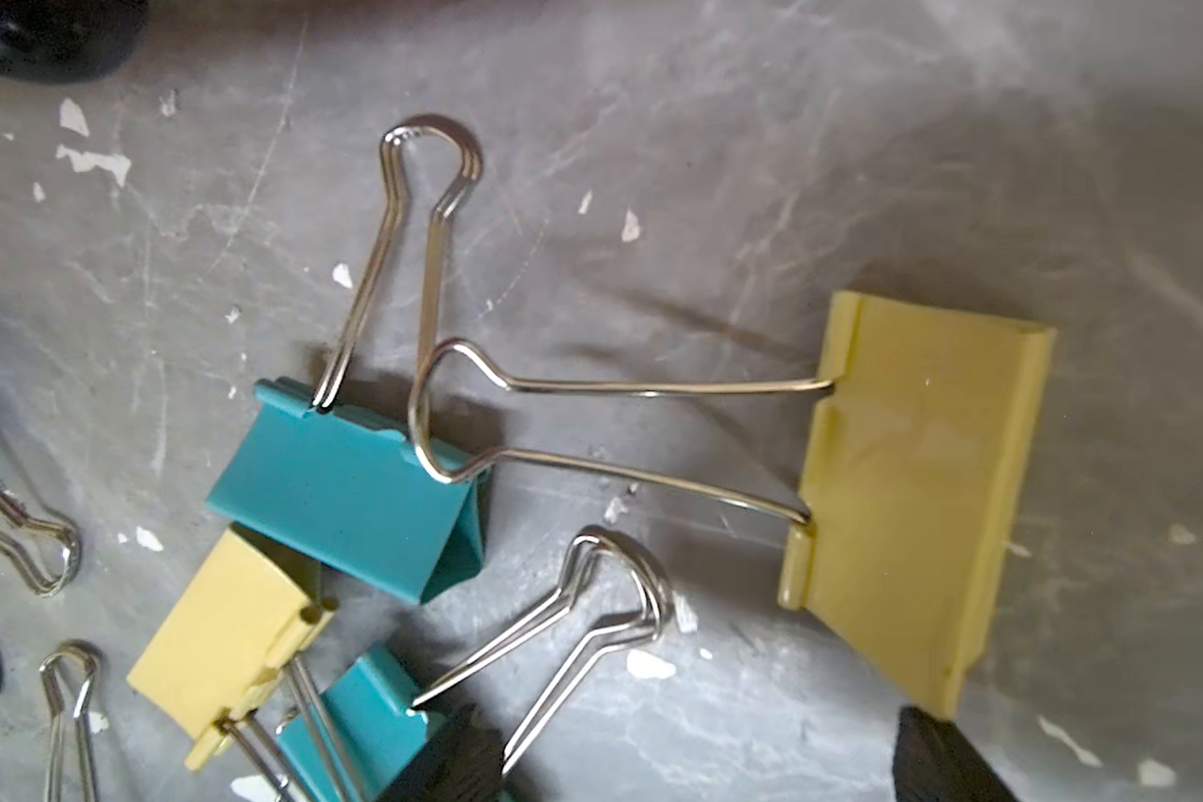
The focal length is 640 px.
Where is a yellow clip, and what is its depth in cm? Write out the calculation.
Pixel: (251, 614)
Endpoints: (176, 602), (275, 684)
Span in the image = √((275 − 176)² + (684 − 602)²) = 129 px
True span ≈ 2.7 cm
Distance = focal length × true span ÷ span in the image = 640 × 2.7 ÷ 129 = 13.4 cm
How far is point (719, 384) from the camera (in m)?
0.113
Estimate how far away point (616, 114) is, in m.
0.113
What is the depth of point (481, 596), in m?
0.136
